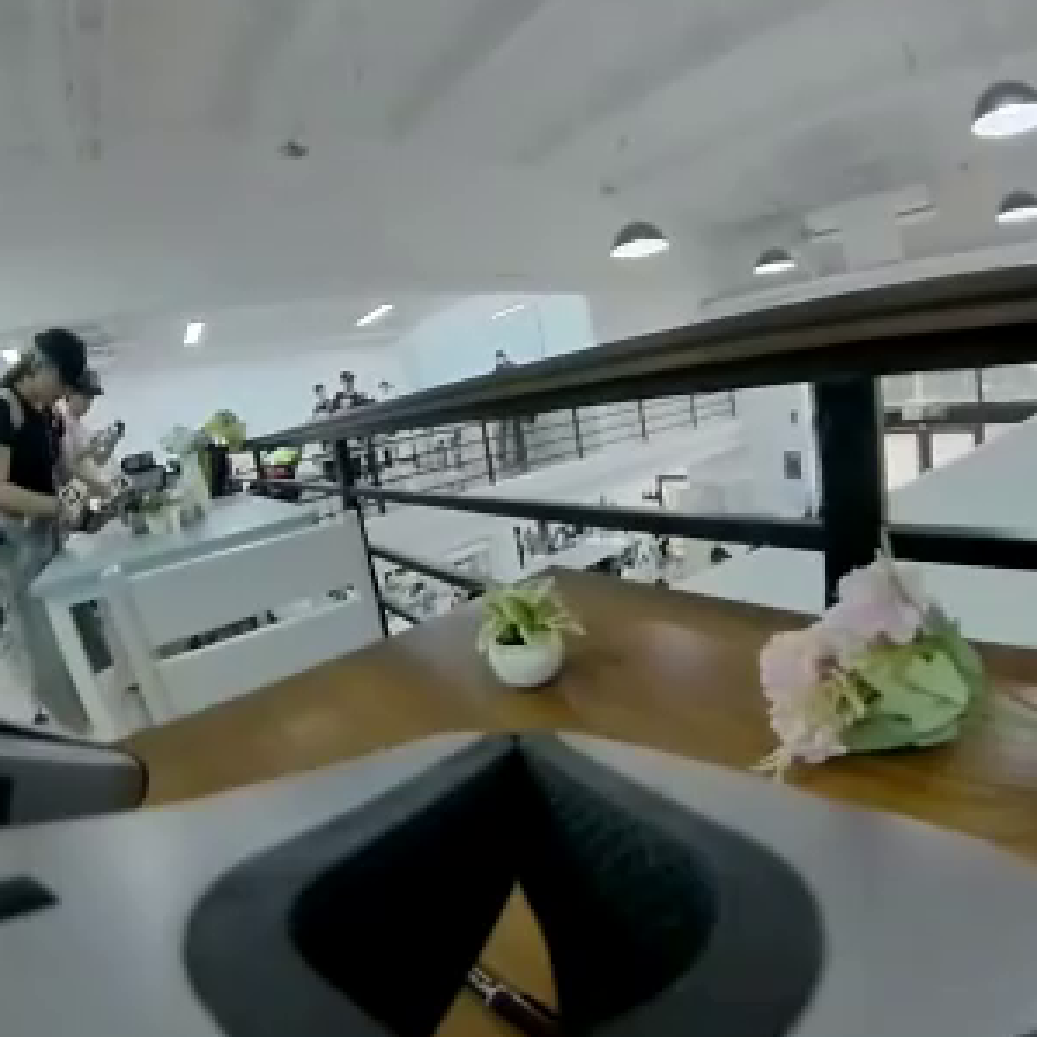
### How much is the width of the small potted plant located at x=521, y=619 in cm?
7.6

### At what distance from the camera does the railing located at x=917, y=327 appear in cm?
36.5

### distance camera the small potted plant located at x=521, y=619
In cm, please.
41.0

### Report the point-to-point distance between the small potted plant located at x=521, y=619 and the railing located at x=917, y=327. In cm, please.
41.1

